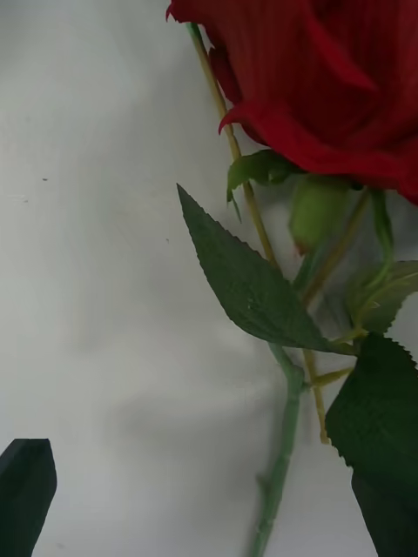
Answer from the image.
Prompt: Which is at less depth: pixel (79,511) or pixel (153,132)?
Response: Pixel (153,132)

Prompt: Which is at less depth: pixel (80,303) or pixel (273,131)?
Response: Pixel (273,131)

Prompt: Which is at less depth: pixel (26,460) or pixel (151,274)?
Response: Pixel (26,460)

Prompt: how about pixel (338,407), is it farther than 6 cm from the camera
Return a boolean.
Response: True

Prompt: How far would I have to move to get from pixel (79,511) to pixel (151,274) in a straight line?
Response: 11.3 cm

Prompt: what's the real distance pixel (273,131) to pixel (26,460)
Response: 10.5 cm

